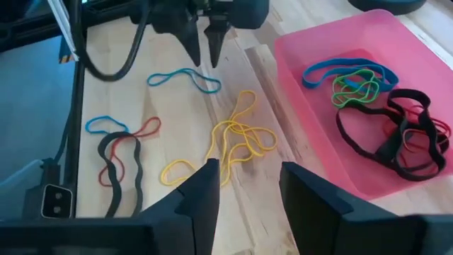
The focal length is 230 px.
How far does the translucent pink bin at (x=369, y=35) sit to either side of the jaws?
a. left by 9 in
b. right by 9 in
b.
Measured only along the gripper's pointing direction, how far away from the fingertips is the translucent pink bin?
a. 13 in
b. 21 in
a.
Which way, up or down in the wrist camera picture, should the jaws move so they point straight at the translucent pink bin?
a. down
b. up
b.
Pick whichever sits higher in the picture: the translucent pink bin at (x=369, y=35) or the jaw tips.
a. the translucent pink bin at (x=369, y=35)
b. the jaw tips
a.
